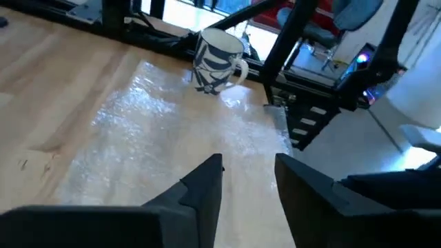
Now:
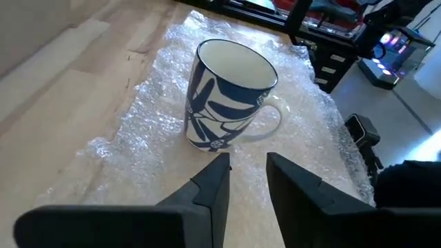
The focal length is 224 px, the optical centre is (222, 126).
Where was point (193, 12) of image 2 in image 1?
[145, 64]
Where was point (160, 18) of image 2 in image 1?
[99, 79]
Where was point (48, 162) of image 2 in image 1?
out of view
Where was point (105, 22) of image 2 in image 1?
[7, 94]
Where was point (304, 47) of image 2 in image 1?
[282, 109]
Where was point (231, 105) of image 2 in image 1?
out of view
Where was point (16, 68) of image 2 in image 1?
out of view
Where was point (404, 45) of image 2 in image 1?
hidden
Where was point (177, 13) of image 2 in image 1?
[125, 67]
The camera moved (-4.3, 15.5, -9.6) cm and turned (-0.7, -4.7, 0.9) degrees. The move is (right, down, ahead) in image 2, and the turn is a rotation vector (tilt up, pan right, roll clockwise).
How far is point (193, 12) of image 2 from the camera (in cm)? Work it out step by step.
In image 1: (145, 64)
Lens distortion: small
Without the rotation = (145, 64) rotated by (0.7, 4.7, -0.9) degrees = (164, 64)
Shift in y = 64 - 12 = 52 px
Pixels from centre = 64 - 126 = -62 px
Depth = (focal length * move down - pixels from centre * move ahead) / shift = (224 * 15.5 - (-62) * (-9.6)) / 52 = (3472 - 595.2) / 52 = 2876.8 / 52 = 55.3 cm
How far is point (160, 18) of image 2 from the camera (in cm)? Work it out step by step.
In image 1: (99, 79)
Lens distortion: small
Without the rotation = (99, 79) rotated by (0.7, 4.7, -0.9) degrees = (121, 80)
Shift in y = 80 - 18 = 62 px
Pixels from centre = 80 - 126 = -46 px
Depth = (focal length * move down - pixels from centre * move ahead) / shift = (224 * 15.5 - (-46) * (-9.6)) / 62 = (3472 - 441.6) / 62 = 3030.4 / 62 = 48.9 cm
